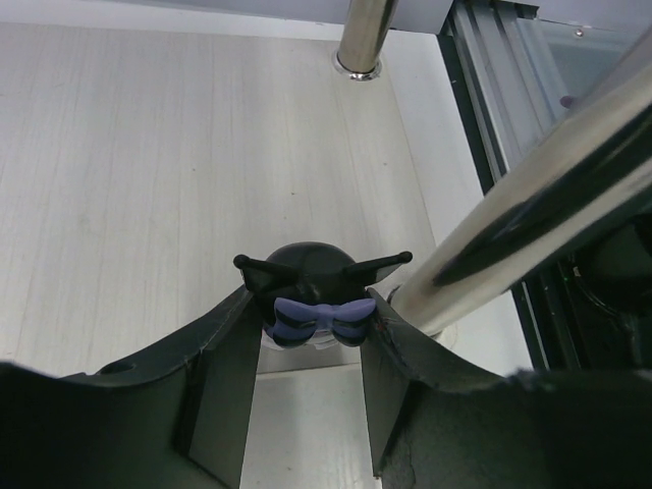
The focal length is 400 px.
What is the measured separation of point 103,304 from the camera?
0.16 metres

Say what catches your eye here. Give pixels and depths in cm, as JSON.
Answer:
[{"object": "small dark blue-purple plastic toy", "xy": [321, 320], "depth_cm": 11.6}]

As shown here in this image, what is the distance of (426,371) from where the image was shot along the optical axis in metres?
0.07

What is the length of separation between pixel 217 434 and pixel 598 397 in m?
0.08

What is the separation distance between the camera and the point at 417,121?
322 mm

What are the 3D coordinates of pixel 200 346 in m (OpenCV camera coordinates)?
(-0.027, 0.021, 0.087)

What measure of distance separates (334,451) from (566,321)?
171 mm

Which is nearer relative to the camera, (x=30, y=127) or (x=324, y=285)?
(x=324, y=285)

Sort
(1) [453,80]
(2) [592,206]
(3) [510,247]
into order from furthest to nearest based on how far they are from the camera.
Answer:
(1) [453,80], (3) [510,247], (2) [592,206]

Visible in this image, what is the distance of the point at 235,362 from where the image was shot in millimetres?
103

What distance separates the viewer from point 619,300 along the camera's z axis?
0.24m

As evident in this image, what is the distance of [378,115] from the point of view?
0.23 m

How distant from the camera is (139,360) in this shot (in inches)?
3.10

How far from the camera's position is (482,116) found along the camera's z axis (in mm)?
346

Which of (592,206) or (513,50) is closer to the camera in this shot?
(592,206)

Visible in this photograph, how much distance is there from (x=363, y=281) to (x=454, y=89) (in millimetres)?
299

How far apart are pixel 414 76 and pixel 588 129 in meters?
0.30

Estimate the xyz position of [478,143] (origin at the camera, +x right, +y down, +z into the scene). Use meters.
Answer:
(0.128, -0.088, 0.331)
